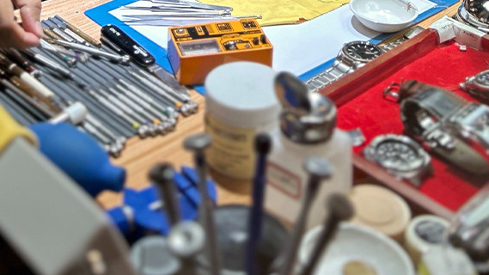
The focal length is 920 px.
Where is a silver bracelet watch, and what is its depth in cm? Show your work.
Position in the image: (356, 58)
Edge pixels: (306, 83), (419, 26)
Size in pixels = sqrt((419 - 306)**2 + (83 - 26)**2) = 127 px
Actual size ~ 13.6 cm
Depth = focal length * actual size / size in pixels = 920 * 13.6 / 127 = 98.5 cm
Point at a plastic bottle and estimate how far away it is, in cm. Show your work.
Position in the image: (301, 144)
Edge pixels: (304, 84), (308, 227)
Size in pixels = sqrt((308 - 304)**2 + (227 - 84)**2) = 143 px
Actual size ~ 11.5 cm
Depth = focal length * actual size / size in pixels = 920 * 11.5 / 143 = 74.0 cm
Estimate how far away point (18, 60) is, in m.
0.915
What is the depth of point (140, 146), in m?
0.854
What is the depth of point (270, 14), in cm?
107.9
